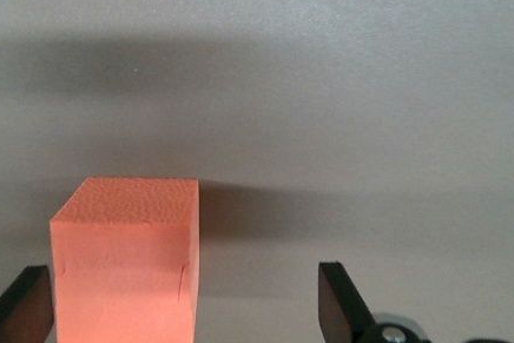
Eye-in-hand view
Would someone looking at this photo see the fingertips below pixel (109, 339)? No.
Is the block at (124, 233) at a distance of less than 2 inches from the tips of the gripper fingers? Yes.
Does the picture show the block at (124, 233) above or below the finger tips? Above.
